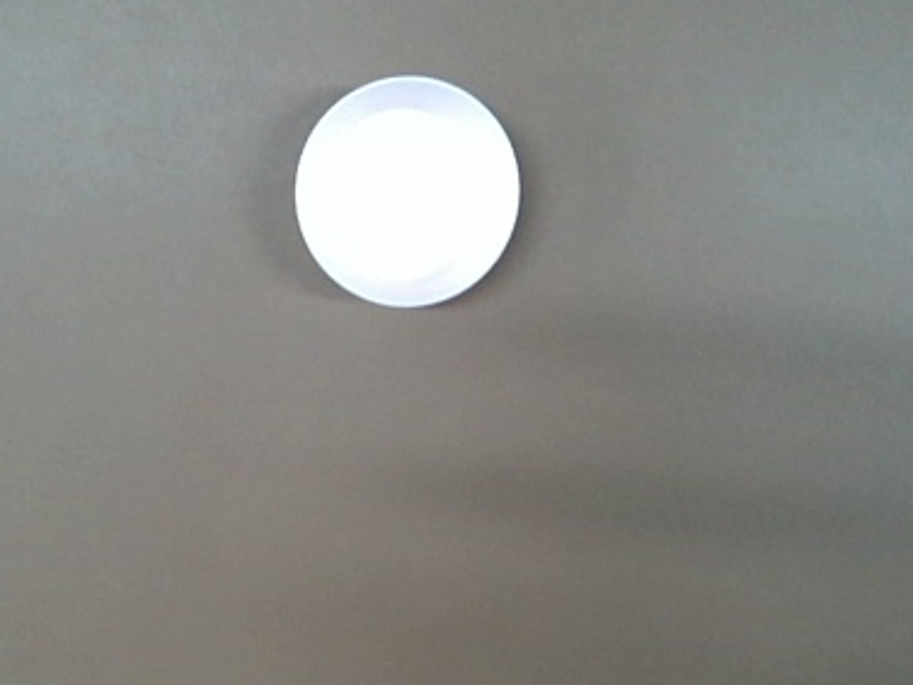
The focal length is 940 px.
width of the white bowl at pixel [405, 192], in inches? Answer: About 5.0 in.
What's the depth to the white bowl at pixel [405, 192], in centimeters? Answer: About 53.1 cm.
